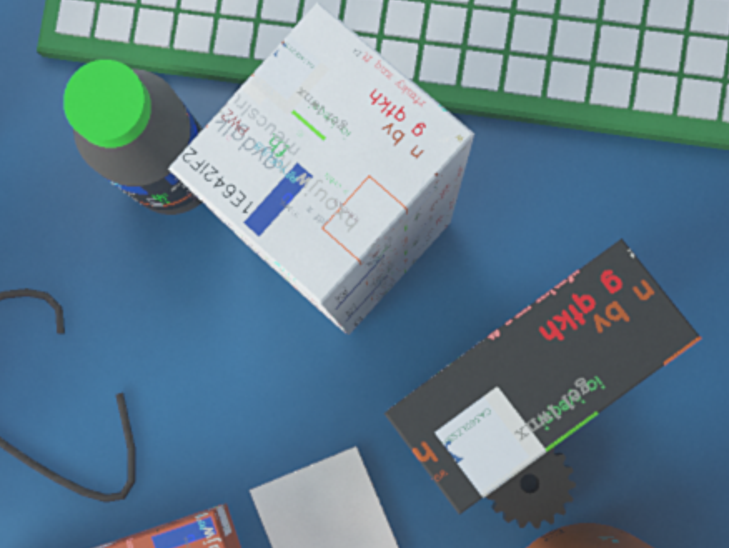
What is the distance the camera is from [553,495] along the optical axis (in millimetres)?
549

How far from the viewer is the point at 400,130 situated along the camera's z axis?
383 mm

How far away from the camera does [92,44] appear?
1.891 feet

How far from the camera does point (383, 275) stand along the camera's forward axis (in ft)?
1.606

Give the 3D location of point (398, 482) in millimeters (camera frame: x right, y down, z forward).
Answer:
(15, 94, 566)

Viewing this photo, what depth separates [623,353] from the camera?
0.391 metres

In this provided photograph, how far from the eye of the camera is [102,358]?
57.6 centimetres

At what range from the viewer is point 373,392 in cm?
57.1

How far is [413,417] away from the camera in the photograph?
1.282ft
